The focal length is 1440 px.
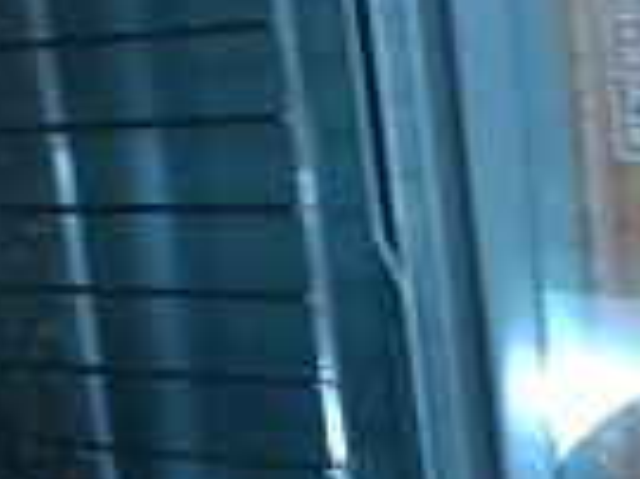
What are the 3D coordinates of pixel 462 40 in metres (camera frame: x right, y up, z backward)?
(0.032, 0.045, -0.323)

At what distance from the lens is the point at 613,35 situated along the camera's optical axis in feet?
1.213

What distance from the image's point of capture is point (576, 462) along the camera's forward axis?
0.339 metres

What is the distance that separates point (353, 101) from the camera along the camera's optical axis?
32.4cm

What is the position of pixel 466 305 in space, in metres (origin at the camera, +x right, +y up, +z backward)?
(0.034, -0.015, -0.334)

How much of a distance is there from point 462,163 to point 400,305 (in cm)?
3.6

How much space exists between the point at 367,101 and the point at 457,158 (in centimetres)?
2.5

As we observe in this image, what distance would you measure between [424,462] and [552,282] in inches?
2.02

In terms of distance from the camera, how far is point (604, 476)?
341mm

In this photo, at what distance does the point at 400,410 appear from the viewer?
34.1 cm

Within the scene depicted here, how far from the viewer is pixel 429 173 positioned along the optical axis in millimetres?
323

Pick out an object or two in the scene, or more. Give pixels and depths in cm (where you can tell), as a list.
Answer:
- open door (604, 40): 37.0 cm
- rack (106, 206)

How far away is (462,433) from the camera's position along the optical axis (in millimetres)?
335

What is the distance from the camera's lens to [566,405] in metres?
0.337

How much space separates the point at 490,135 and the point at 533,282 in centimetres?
3.5
